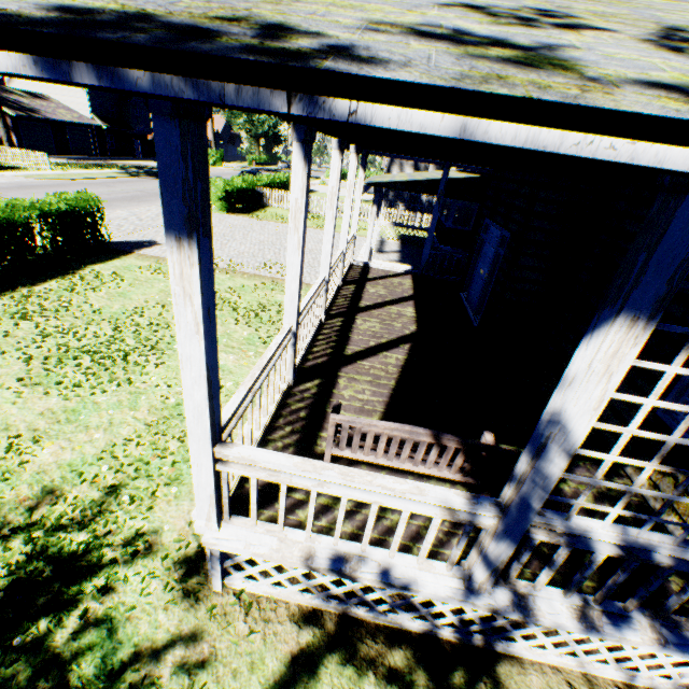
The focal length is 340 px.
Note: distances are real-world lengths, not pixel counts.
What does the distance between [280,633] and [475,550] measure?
7.08 feet

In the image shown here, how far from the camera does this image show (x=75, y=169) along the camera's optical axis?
100 ft

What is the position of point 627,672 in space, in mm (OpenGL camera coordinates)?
(2868, -3327, -3496)

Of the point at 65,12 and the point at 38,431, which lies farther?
the point at 38,431

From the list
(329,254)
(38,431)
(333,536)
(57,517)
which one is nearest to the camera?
(333,536)

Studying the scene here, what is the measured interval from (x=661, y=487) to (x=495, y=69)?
5135mm

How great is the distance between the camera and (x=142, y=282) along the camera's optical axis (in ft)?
35.1

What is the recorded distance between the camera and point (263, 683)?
3.14 m

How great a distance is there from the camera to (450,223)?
16.0 metres

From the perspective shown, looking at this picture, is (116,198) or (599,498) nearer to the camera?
(599,498)

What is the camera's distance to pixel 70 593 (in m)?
3.46

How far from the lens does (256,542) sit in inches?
124

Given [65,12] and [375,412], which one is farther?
[375,412]

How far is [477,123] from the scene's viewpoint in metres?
1.09

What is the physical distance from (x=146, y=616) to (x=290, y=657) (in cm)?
149

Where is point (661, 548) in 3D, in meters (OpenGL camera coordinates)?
(2.38, -1.53, -2.58)

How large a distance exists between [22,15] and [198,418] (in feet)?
7.18

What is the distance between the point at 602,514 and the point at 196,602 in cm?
466

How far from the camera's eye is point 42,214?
1048cm

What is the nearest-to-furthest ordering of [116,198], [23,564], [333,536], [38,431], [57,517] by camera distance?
1. [333,536]
2. [23,564]
3. [57,517]
4. [38,431]
5. [116,198]

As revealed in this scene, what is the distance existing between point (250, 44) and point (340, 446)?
3302 millimetres

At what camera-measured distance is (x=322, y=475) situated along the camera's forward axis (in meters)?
2.75

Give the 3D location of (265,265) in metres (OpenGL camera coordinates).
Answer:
(-3.16, 3.16, -13.77)
